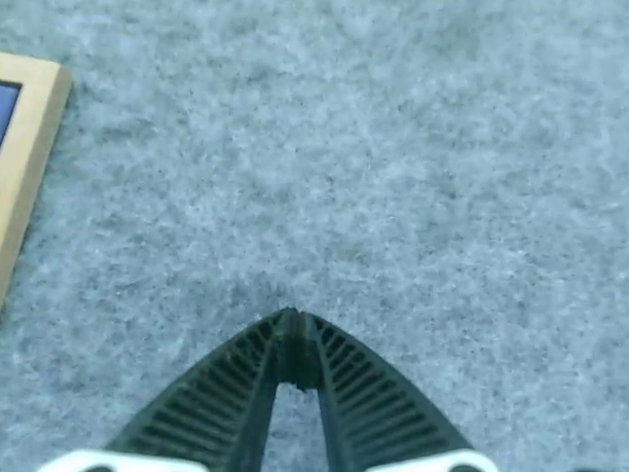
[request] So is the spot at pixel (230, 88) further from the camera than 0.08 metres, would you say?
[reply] yes
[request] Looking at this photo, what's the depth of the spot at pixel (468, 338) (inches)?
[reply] 5.5 inches
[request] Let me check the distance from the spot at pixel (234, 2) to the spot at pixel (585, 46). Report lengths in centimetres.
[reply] 12.1 centimetres
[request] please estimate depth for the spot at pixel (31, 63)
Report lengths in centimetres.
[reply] 15.0 centimetres
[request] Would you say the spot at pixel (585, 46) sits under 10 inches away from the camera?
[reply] yes
